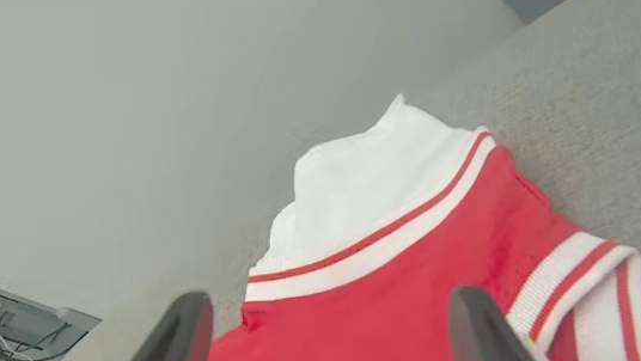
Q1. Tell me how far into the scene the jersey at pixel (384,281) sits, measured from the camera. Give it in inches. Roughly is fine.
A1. about 9 in

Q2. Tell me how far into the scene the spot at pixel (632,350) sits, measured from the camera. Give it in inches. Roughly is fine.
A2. about 6 in

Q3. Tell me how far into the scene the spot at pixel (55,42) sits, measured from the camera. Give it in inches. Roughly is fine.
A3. about 24 in

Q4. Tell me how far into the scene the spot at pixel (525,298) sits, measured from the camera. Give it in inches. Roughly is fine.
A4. about 7 in

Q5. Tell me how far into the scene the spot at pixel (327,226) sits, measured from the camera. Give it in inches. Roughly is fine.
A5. about 10 in

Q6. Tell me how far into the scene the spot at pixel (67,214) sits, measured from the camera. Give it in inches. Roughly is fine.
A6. about 33 in

